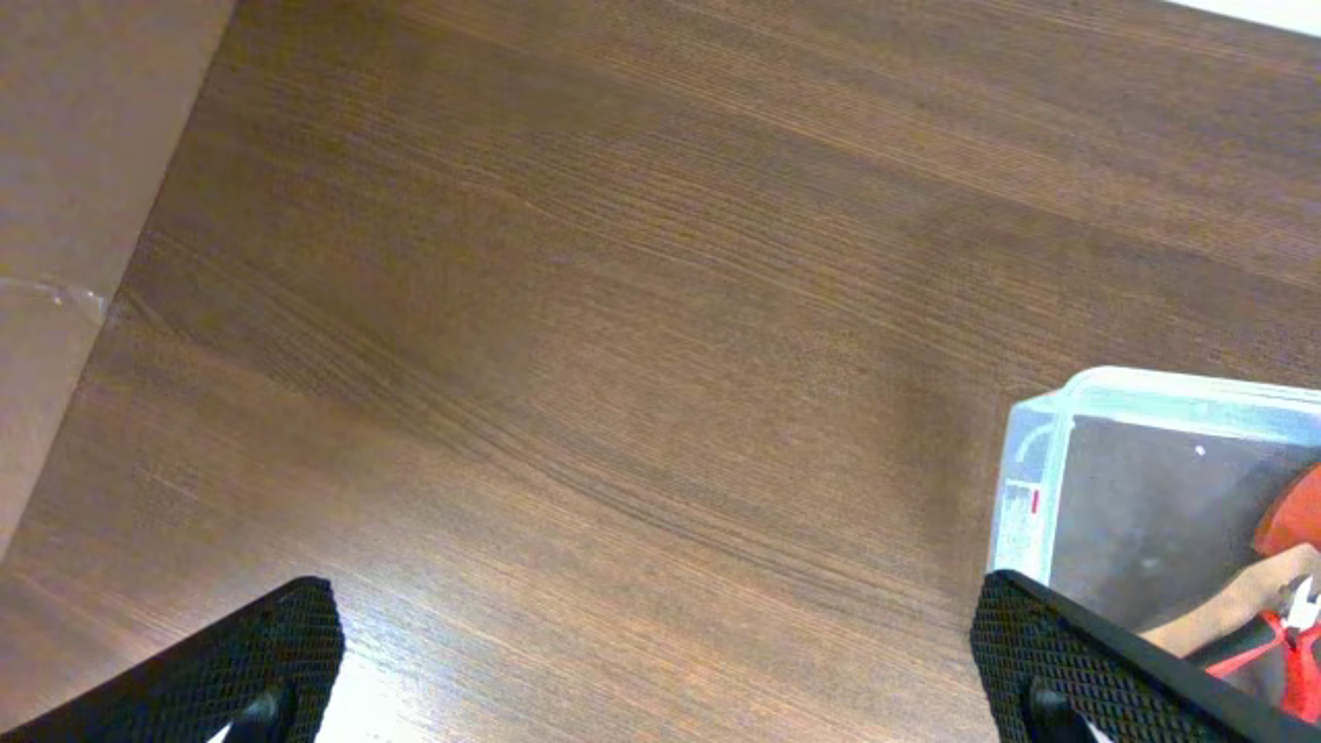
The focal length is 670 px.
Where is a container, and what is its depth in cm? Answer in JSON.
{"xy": [1152, 461], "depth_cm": 38.7}
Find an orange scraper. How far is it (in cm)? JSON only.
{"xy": [1282, 529], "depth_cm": 36.0}
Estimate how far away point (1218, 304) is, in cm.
39.1
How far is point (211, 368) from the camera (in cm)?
47.8
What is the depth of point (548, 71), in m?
0.46
